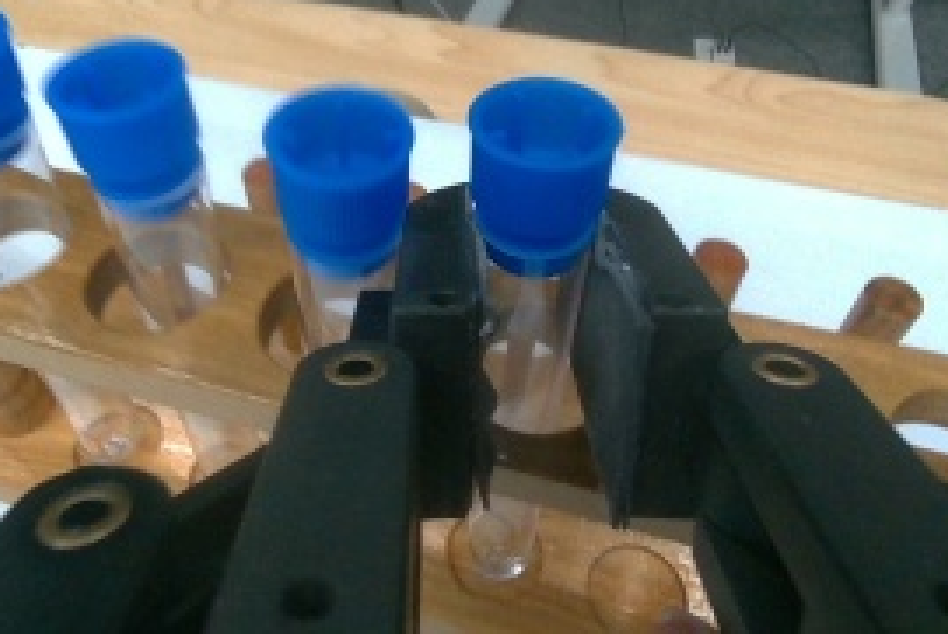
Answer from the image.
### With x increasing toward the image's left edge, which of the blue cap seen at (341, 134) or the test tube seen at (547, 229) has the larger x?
the blue cap

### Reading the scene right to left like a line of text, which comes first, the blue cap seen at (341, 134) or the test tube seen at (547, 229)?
the test tube

